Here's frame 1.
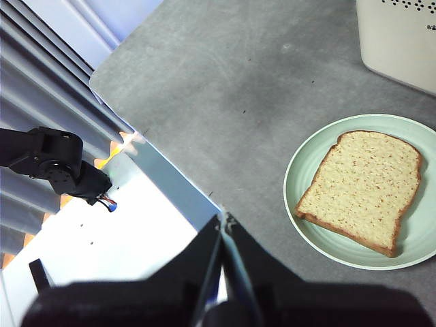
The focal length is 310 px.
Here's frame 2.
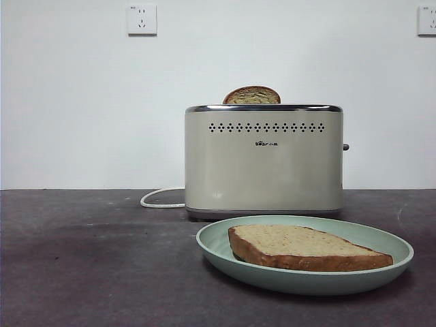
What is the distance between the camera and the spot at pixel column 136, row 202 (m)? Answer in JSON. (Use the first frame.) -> {"answer_m": 0.57}
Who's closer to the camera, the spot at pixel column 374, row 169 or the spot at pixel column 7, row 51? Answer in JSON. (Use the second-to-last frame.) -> {"answer": "spot at pixel column 374, row 169"}
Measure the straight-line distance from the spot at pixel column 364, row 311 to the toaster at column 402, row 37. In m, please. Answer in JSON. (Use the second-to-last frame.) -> {"answer_m": 0.38}
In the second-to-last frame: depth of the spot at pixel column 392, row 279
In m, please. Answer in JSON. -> {"answer_m": 0.33}
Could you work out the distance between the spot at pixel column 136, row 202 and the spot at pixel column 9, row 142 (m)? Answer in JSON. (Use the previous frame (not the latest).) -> {"answer_m": 0.22}
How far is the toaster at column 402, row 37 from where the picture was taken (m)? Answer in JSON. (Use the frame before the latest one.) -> {"answer_m": 0.35}
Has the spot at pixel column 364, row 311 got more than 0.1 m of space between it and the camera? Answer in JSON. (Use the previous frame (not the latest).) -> {"answer": false}
